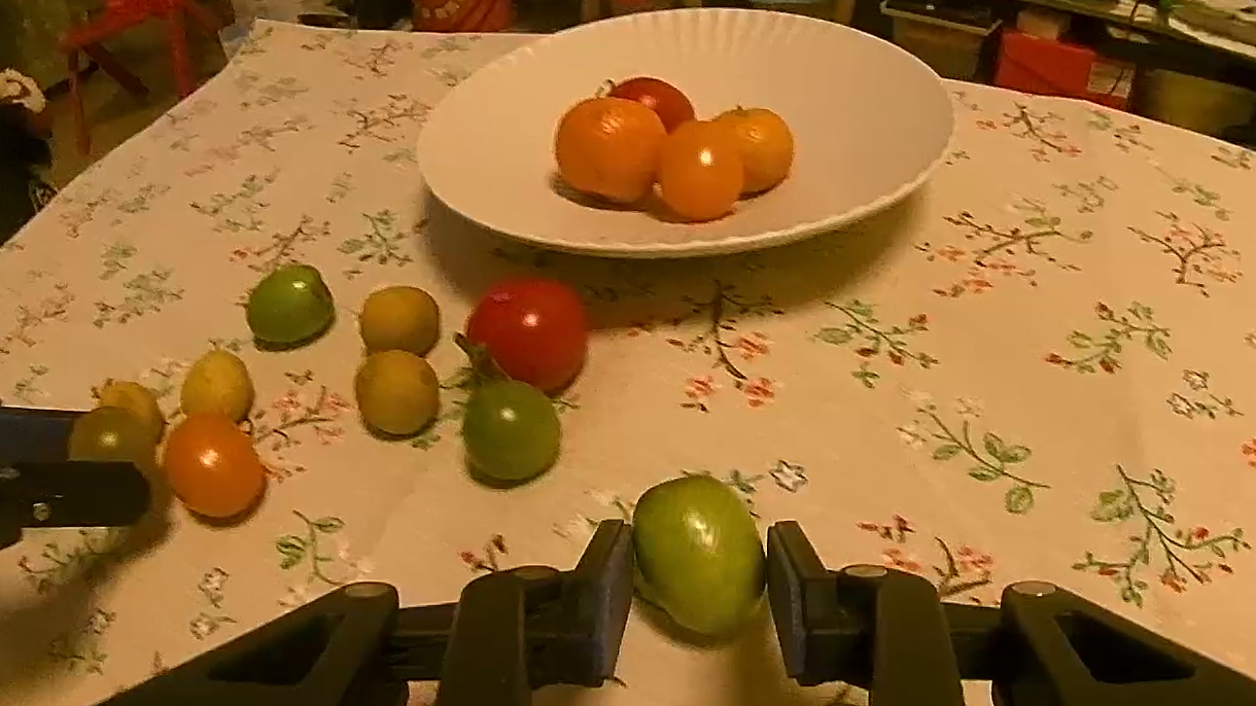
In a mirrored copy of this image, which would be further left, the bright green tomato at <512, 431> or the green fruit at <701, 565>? the green fruit
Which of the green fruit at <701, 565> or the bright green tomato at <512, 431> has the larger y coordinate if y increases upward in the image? the bright green tomato
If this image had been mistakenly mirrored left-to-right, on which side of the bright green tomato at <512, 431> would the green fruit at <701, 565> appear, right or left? left
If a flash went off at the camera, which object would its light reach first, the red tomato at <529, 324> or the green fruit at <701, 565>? the green fruit
